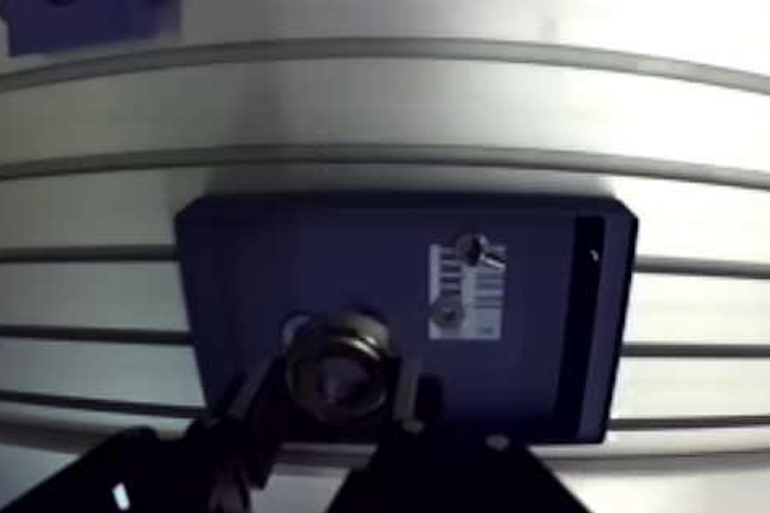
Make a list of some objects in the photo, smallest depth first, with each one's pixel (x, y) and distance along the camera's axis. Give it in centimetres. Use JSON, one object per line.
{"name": "metal screw", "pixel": [475, 250], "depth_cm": 29.2}
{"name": "purple plastic part", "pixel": [252, 265], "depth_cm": 29.5}
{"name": "metal screw", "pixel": [446, 313], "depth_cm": 30.8}

